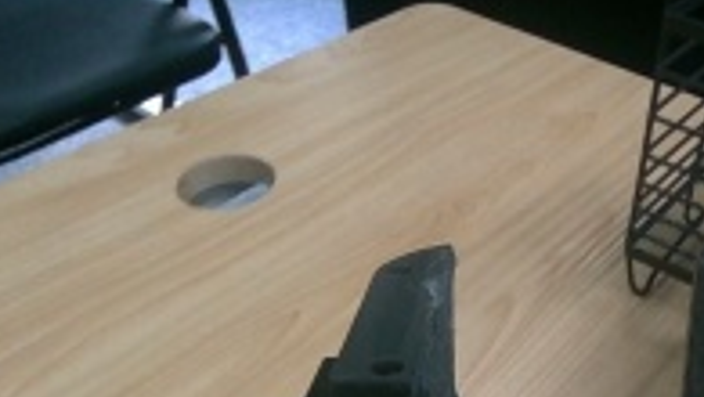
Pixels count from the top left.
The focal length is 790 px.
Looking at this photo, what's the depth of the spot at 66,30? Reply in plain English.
Somewhere near 1054 mm.
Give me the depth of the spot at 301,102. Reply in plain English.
492 mm or so.
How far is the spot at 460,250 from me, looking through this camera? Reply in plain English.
369 mm.
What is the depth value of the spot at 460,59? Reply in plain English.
About 528 mm.
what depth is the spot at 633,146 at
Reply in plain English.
The camera is 430 mm from the spot at 633,146.
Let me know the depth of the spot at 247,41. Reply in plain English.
Estimated at 2042 mm.
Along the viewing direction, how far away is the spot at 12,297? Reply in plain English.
That's 367 mm.
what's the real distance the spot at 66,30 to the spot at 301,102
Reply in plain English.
It comes to 656 mm.
